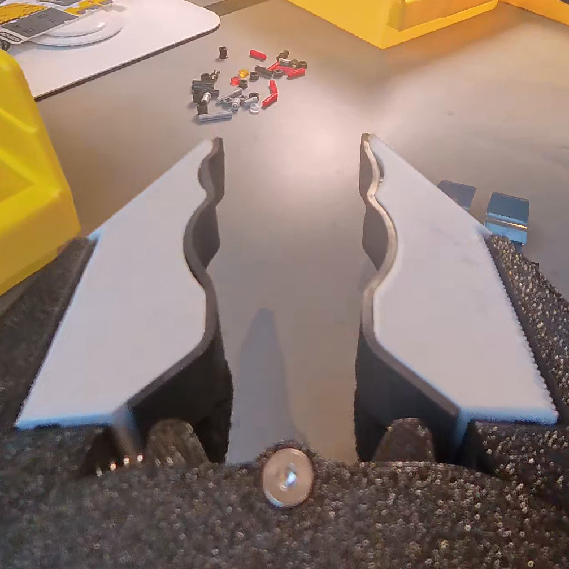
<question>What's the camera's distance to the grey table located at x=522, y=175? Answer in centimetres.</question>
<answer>Somewhere near 28.2 cm.</answer>
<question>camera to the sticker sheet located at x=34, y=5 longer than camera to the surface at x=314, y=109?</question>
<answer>yes</answer>
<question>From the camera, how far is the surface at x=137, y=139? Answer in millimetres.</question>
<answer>Close to 289 mm.</answer>
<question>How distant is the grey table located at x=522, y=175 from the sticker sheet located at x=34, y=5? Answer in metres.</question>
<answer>Straight line: 0.435 m.</answer>
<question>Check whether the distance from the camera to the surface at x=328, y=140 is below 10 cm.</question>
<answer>no</answer>
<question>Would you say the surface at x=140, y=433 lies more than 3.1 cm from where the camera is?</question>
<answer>yes</answer>
